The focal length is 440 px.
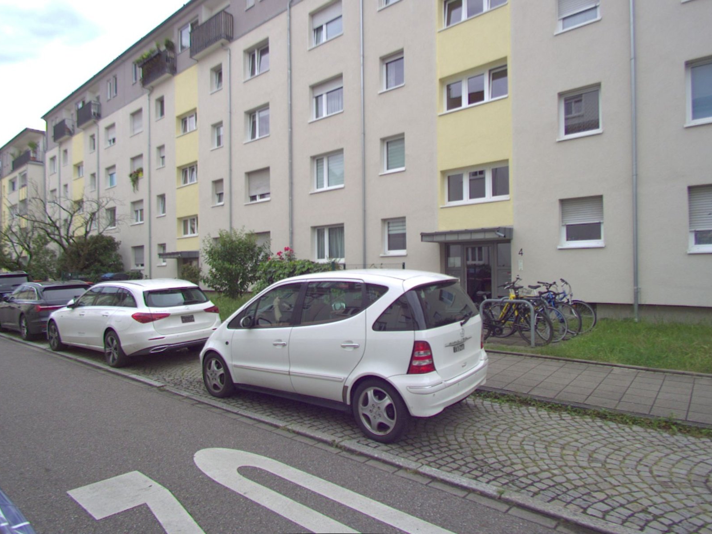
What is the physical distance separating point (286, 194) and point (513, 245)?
954 cm

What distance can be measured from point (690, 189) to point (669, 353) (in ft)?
18.1

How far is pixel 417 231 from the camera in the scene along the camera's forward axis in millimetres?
14347

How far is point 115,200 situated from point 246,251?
18.1 meters

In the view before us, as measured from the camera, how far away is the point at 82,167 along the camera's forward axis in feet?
106

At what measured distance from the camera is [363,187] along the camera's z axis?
613 inches

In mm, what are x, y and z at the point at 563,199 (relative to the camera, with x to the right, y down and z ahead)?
(5388, -1727, 11831)

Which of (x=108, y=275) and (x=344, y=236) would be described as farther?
(x=108, y=275)

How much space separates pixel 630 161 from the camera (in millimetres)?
10735

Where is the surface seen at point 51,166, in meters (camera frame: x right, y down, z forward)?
(-26.57, -8.52, 37.58)

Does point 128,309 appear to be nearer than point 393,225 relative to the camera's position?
Yes

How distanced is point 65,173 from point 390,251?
32096 mm

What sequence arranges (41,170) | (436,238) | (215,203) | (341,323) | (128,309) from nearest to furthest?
(341,323)
(128,309)
(436,238)
(215,203)
(41,170)

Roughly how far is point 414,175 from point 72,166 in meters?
31.4

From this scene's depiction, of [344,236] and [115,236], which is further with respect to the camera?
[115,236]

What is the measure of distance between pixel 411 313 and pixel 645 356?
4.25 m

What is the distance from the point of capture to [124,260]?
1101 inches

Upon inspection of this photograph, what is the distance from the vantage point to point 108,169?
97.5 ft

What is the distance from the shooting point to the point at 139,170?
26.5 meters

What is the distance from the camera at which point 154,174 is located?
25.4m

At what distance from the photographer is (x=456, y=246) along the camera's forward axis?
14.6 m

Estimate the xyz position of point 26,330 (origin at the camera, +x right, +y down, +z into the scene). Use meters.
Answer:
(-8.25, 1.54, 10.76)

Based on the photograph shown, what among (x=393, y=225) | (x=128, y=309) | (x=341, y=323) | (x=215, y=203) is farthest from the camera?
(x=215, y=203)
